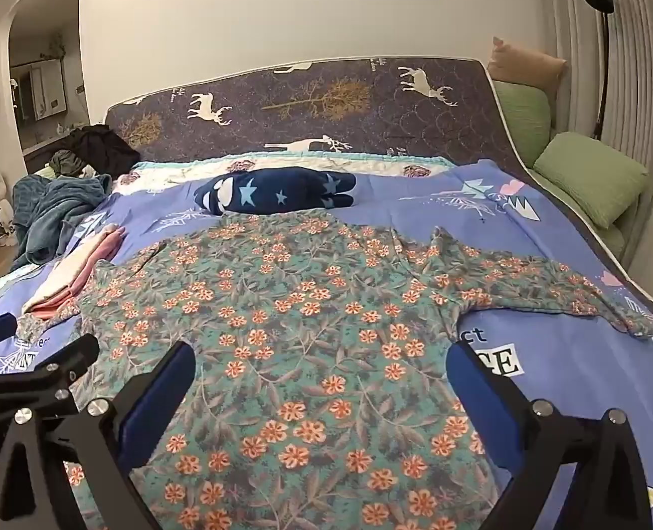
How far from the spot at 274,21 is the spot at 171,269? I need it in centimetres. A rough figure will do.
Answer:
136 centimetres.
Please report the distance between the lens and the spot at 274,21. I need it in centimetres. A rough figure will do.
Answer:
111 centimetres.
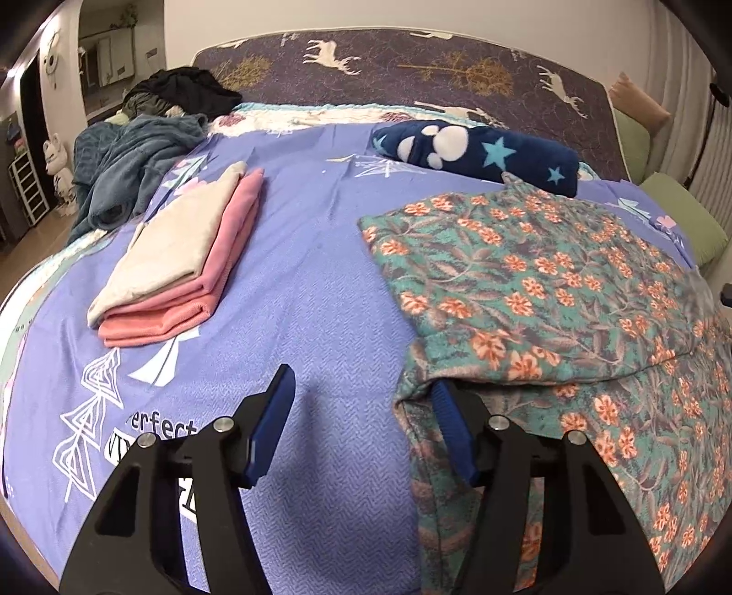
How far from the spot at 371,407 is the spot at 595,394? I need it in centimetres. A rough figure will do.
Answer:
12 centimetres.
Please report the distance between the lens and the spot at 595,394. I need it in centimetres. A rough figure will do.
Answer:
11 centimetres.
